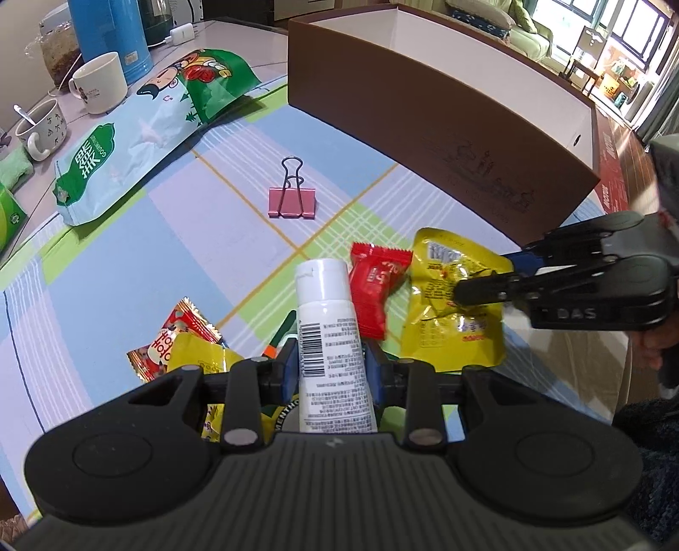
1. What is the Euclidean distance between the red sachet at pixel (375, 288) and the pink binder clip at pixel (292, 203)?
Roughly 4.2 inches.
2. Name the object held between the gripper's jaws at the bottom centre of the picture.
A white tube with a barcode
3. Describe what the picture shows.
A black gripper holds a white tube over a table with a checked cloth, where snack packets, a pink binder clip, mugs and a brown box sit, while a second gripper on the right reaches a yellow packet.
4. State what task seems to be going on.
Picking up items from a table
